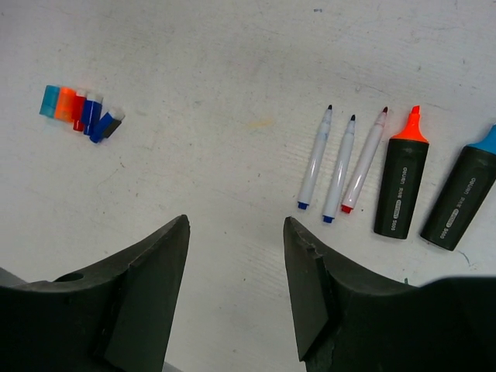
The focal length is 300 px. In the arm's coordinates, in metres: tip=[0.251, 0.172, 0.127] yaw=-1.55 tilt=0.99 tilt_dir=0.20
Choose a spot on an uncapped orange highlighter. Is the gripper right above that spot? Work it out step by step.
Uncapped orange highlighter: at (401, 186)
Where the gripper would land: (274, 220)
Error right in the picture ≈ 0.097 m
Error up in the picture ≈ 0.026 m
Picture right, in the arm's axes = (cos(yaw), sin(yaw)) = (cos(-1.55), sin(-1.55)) = (0.021, -1.000)
Picture up, in the arm's axes = (-sin(yaw), cos(yaw)) = (1.000, 0.021)
Move = error right × picture right + error up × picture up = 0.097 × (0.021, -1.000) + 0.026 × (1.000, 0.021) = (0.028, -0.096) m
Goal = tip + move = (0.251, 0.172) + (0.028, -0.096) = (0.279, 0.076) m
Length of the move = √(0.028² + (-0.096)²) = 0.100 m
Lined up (within 0.02 m)? 0.100 ≥ 0.02, so no
